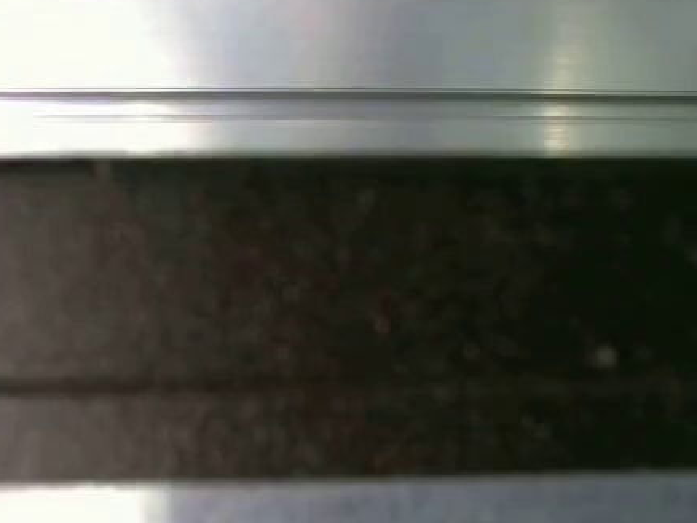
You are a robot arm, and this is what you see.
| the point at (118, 114) distance from viewpoint (cm) | 20 |
| the point at (326, 129) camera depth (cm) | 20 |
| viewer distance to the point at (93, 50) (cm) | 20 |
| d(the point at (93, 50), the point at (118, 114)) (cm) | 2 |
| depth of the point at (335, 3) (cm) | 20 |
| distance from camera to the point at (299, 137) (cm) | 20 |
| depth reading for the point at (514, 61) (cm) | 20 |
